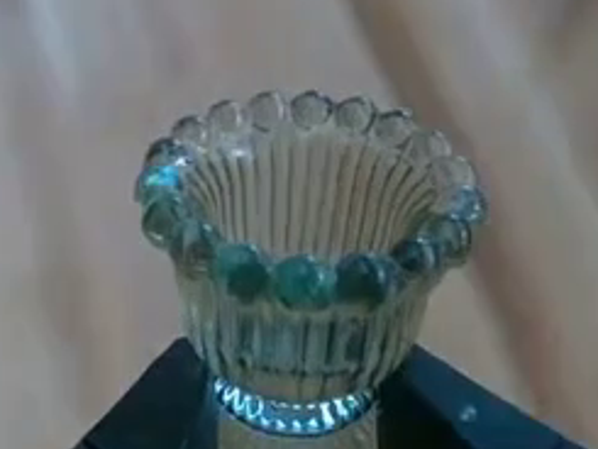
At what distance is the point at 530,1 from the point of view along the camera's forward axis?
24.0cm

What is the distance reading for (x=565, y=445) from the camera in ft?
0.247

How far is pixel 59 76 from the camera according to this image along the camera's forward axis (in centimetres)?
20.3

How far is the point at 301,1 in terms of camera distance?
0.227 metres

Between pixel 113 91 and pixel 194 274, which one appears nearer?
pixel 194 274

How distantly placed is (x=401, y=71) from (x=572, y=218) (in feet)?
0.194

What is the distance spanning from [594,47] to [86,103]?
145 millimetres

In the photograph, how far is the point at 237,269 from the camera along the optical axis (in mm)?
74

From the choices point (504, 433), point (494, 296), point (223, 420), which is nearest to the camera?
point (504, 433)

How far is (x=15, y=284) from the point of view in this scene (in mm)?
175

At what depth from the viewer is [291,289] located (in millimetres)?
74

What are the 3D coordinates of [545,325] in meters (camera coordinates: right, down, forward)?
(0.057, 0.024, 0.190)

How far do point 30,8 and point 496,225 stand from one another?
137 millimetres

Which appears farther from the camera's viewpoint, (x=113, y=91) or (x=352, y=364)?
(x=113, y=91)

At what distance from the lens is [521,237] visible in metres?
0.201

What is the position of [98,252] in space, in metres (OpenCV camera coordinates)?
(-0.047, 0.007, 0.182)

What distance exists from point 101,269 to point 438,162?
0.108 m
